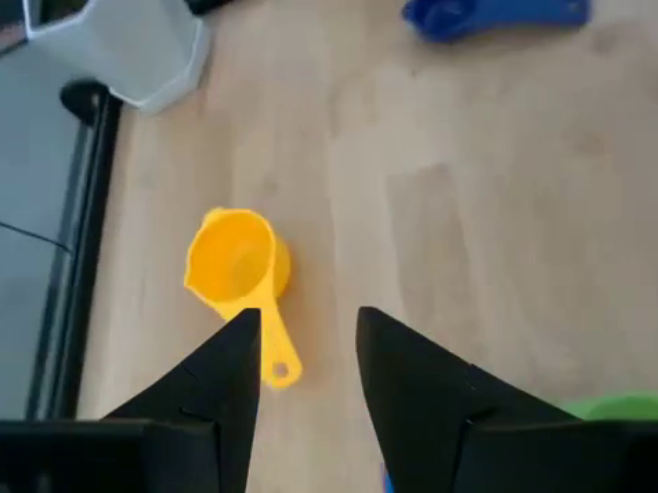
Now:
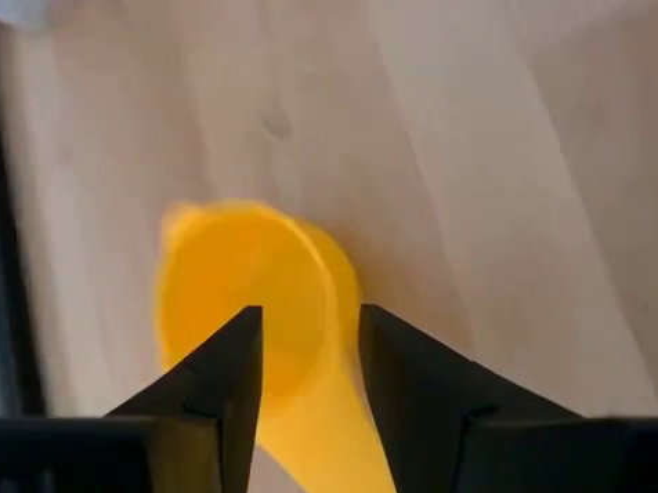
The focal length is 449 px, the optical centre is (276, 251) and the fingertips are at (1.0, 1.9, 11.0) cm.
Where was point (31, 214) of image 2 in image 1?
[115, 220]
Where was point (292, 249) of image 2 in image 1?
[263, 241]
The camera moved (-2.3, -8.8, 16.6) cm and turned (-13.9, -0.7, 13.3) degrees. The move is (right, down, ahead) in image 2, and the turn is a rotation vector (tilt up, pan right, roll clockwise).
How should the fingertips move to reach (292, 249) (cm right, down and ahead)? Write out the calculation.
Same point in image 1: (263, 241)
Lens distortion: small
Without the rotation = (263, 241) rotated by (13.9, 0.7, -13.3) degrees = (253, 133)
Shift in y = 133 − 249 = -116 px
Pixels from centre = 133 − 251 = -118 px
Depth = (focal length × move down − pixels from centre × move ahead) / shift = (449 × (-8.8) − (-118) × 16.6) / (-116) = (-3951.2 − (-1958.8)) / (-116) = -1992.4 / (-116) = 17.2 cm
Right of the camera = (x − centre x) × depth / focal length = (292 − 276) × 17.2 / 449 = 0.6 cm
Down from the camera = (y − centre y) × depth / focal length = (249 − 251) × 17.2 / 449 = -0.1 cm
Offset = (right, down, depth) − fingertips = (0.6, -0.1, 17.2) − (1.0, 1.9, 11.0) = (-0.4, -2.0, 6.2) cm
Between the fingers? no
